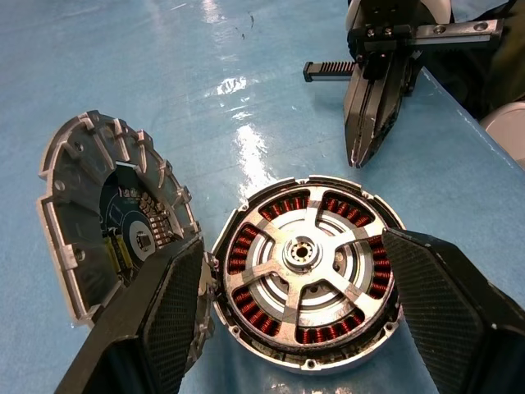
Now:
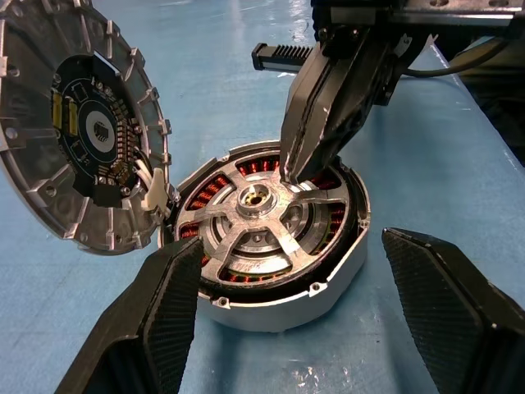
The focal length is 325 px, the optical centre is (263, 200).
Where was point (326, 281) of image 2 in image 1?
[396, 319]
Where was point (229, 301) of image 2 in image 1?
[316, 362]
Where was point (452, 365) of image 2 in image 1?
on the gripper
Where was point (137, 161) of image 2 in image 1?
hidden
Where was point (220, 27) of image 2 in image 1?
[158, 34]
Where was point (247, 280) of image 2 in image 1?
[320, 333]
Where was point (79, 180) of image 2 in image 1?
hidden
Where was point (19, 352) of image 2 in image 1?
out of view
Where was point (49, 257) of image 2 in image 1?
hidden
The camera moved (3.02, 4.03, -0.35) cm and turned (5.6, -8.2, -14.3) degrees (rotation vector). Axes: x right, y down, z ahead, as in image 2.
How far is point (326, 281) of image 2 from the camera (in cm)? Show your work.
Same point in image 1: (396, 319)
Lens distortion: small
Corrected for the turn = (396, 319) rotated by (-5.6, 8.2, 14.3) degrees = (419, 405)
Parallax in y = 405 − 281 = 124 px
Pixels from centre = 405 − 200 = 205 px
Depth = (focal length × move down − pixels from centre × move ahead) / parallax = (325 × 4.03 − 205 × (-0.35)) / 124 = (1309.75 − (-71.75)) / 124 = 1381.5 / 124 = 11.1 cm
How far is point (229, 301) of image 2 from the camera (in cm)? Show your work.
Same point in image 1: (316, 362)
Lens distortion: small
Corrected for the turn = (316, 362) rotated by (-5.6, 8.2, 14.3) degrees = (319, 424)
Parallax in y = 424 − 301 = 123 px
Pixels from centre = 424 − 200 = 224 px
Depth = (focal length × move down − pixels from centre × move ahead) / parallax = (325 × 4.03 − 224 × (-0.35)) / 123 = (1309.75 − (-78.4)) / 123 = 1388.15 / 123 = 11.3 cm
